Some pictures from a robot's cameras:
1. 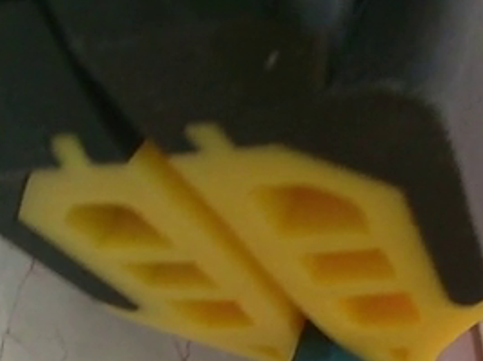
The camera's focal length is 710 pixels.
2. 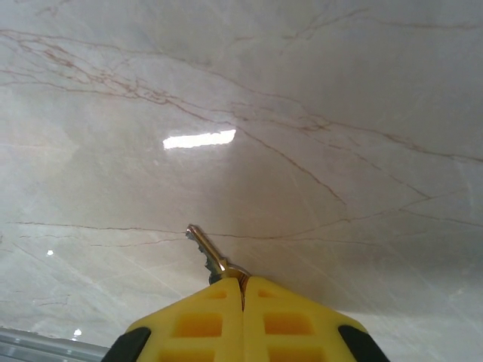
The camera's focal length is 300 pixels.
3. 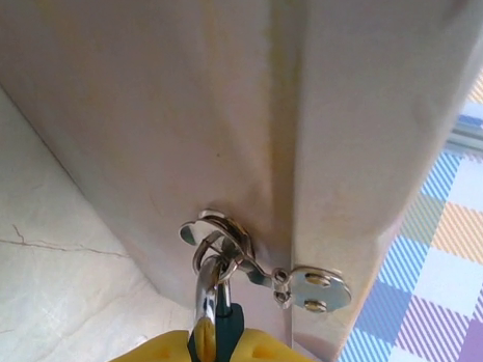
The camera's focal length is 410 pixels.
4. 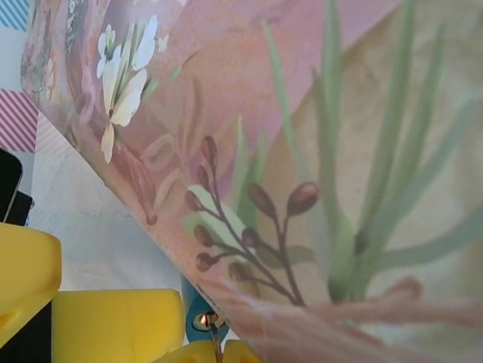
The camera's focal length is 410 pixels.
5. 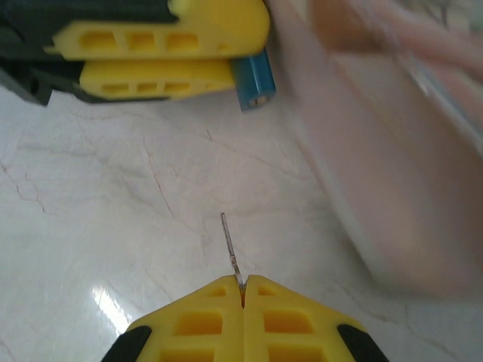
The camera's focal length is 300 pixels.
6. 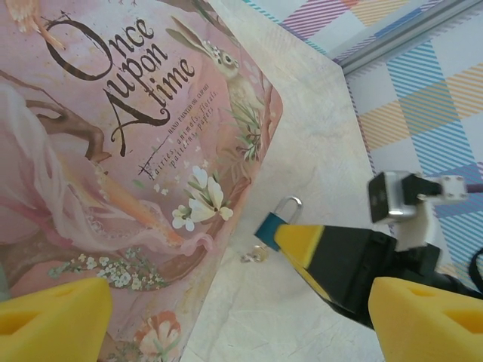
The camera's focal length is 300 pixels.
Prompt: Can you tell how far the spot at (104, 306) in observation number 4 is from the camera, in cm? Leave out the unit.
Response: 13.6

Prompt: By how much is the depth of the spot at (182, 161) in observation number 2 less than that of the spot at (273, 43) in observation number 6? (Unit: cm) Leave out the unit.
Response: 38.0

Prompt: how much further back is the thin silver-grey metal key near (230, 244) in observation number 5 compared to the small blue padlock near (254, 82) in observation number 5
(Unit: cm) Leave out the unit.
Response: 4.9

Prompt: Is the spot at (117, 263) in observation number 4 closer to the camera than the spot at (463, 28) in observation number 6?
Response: yes

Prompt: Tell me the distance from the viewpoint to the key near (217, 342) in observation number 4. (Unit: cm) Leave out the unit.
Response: 8.7

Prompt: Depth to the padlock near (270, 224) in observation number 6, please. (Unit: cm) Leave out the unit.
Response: 25.4

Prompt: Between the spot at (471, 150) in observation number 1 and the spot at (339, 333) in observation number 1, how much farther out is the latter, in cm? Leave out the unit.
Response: 2.8

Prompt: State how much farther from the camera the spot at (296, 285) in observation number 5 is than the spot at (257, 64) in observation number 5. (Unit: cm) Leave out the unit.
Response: 3.8

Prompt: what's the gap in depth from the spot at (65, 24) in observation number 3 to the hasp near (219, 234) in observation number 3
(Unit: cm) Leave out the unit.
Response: 2.9

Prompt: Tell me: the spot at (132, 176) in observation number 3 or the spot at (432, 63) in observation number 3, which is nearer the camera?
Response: spot at (432, 63) in observation number 3

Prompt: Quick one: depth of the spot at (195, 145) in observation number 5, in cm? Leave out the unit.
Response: 17.8

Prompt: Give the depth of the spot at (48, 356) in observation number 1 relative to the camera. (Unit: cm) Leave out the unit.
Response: 15.2

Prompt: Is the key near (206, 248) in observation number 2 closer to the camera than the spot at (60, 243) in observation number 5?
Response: yes

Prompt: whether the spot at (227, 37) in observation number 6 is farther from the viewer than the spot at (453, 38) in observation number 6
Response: no

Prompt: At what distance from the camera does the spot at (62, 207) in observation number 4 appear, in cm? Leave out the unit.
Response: 42.3

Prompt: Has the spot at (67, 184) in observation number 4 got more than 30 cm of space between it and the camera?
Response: yes

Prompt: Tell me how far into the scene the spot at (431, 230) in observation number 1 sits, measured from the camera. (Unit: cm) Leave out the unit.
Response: 6.3

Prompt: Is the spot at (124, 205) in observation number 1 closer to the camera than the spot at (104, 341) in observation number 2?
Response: yes

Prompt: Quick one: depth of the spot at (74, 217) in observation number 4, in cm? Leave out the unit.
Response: 38.7

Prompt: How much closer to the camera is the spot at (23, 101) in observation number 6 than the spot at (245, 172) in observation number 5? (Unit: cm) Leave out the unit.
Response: 6.4

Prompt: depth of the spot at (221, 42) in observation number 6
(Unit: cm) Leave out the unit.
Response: 19.7

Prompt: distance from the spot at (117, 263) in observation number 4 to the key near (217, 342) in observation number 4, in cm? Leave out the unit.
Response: 22.8

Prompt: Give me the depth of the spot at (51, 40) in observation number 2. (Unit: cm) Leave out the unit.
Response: 6.1

